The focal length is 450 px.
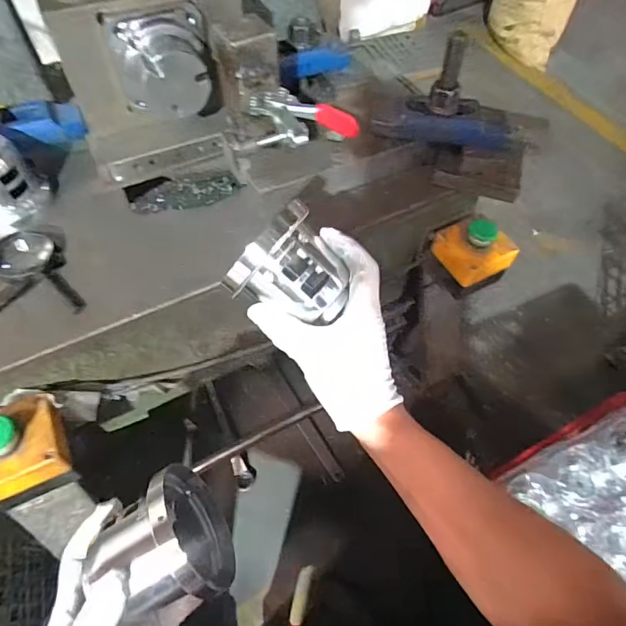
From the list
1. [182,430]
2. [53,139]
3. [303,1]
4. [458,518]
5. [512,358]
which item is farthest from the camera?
[512,358]

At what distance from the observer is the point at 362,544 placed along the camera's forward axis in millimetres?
481

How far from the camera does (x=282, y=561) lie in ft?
3.41

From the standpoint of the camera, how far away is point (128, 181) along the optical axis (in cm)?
52.7

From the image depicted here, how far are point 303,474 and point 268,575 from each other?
0.24 meters

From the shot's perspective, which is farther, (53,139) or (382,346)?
(53,139)

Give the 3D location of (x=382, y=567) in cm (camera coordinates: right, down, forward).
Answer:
(7.0, 25.7, 45.4)

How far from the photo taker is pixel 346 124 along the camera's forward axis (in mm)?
436

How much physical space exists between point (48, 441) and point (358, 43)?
7.652 ft

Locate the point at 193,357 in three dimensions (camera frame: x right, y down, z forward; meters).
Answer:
(-0.143, 0.053, 0.538)

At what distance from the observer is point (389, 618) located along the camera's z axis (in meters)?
0.43

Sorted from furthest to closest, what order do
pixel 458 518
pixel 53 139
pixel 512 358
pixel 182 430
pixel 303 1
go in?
pixel 512 358, pixel 182 430, pixel 303 1, pixel 53 139, pixel 458 518

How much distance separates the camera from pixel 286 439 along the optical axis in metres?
1.15

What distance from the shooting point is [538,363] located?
1.34m

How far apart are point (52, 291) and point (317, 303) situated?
11.06 inches

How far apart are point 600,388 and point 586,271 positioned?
447 mm

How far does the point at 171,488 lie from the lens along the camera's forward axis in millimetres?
352

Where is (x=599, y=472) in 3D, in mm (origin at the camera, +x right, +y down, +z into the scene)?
(500, 278, 783)

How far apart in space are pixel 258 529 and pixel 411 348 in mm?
567

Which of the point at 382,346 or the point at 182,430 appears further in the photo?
the point at 182,430

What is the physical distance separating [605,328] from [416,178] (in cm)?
129.1

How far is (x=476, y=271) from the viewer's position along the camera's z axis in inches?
21.54

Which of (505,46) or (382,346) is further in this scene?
(505,46)
